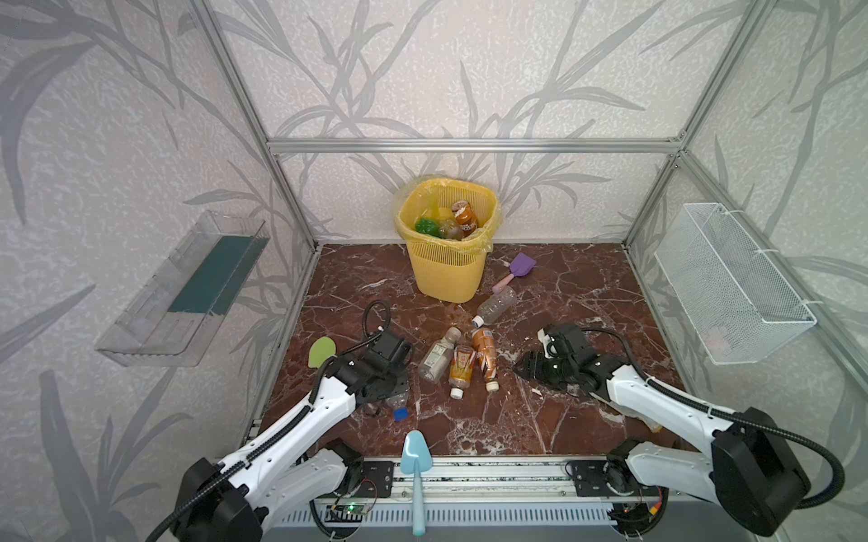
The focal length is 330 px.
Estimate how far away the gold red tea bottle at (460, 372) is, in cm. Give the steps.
Edge pixels: (456, 400), (465, 344)
True size ≈ 14.5 cm
Size in pixels = √((465 − 456)² + (400 − 344)²) = 57 px
Distance = focal length × true size / size in pixels = 330 × 14.5 / 57 = 83.9 cm
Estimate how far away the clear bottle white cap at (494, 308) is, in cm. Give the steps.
Edge pixels: (471, 320), (517, 295)
True size ≈ 16.7 cm
Size in pixels = √((517 − 471)² + (320 − 295)²) = 52 px
Distance = focal length × true size / size in pixels = 330 × 16.7 / 52 = 106.0 cm
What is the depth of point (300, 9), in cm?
74.2
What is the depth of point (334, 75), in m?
0.85
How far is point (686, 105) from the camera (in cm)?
90.7
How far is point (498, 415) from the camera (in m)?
0.85
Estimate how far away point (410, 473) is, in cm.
75.8
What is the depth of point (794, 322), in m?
0.60
